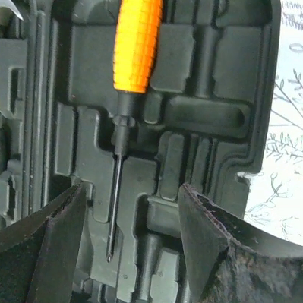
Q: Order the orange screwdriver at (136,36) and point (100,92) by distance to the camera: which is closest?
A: the orange screwdriver at (136,36)
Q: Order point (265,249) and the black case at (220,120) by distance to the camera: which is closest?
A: point (265,249)
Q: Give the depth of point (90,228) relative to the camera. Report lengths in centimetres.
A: Point (90,228) sits about 22.5 centimetres away.
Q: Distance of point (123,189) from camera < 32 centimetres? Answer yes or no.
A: yes
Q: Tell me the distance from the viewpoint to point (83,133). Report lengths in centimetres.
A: About 20.4 centimetres.
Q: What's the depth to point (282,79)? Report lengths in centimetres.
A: 18.1 centimetres, roughly.
